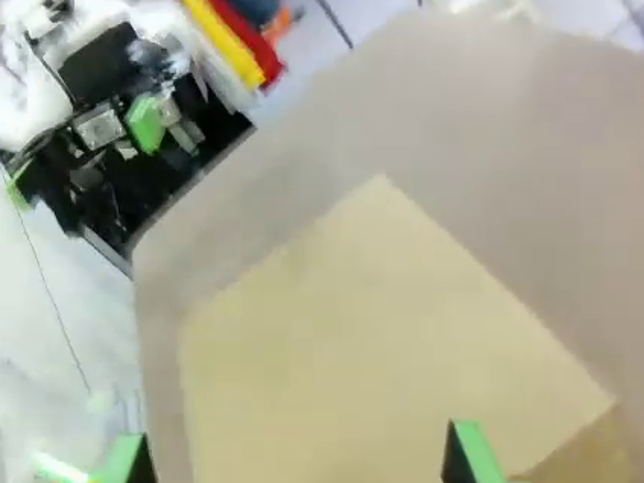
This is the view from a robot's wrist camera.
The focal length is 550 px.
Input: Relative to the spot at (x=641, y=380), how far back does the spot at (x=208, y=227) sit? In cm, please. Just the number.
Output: 44.8
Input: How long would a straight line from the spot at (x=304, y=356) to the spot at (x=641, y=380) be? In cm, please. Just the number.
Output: 19.2
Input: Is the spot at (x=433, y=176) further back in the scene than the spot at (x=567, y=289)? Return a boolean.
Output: True
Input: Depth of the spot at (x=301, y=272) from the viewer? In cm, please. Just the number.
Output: 36.6
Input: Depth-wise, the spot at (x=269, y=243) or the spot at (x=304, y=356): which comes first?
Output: spot at (x=304, y=356)
